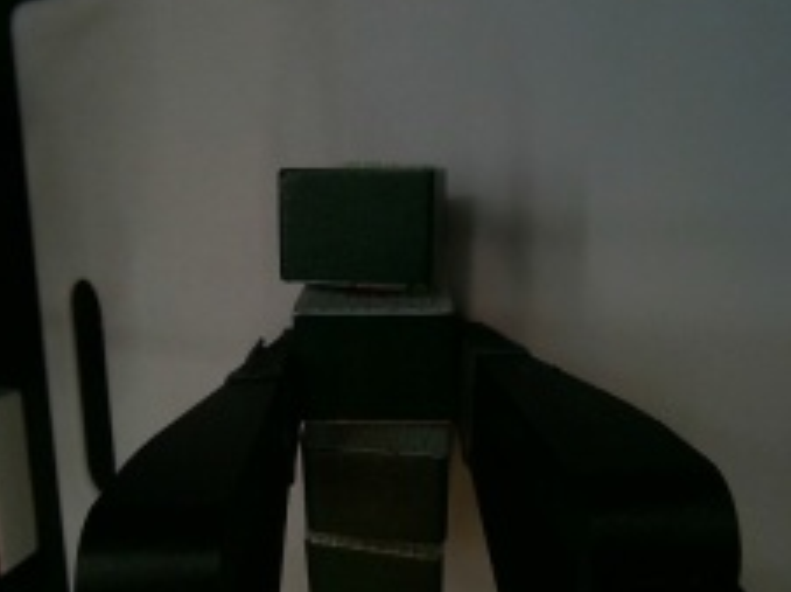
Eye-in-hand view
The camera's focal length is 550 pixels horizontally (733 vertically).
<question>how long the sushi roll at (x=362, y=229) in real life</question>
<answer>0.037 m end to end.</answer>
<question>Compute the depth of the white sheet at (x=593, y=152) in camera coordinates.</question>
<answer>I'd estimate 0.155 m.</answer>
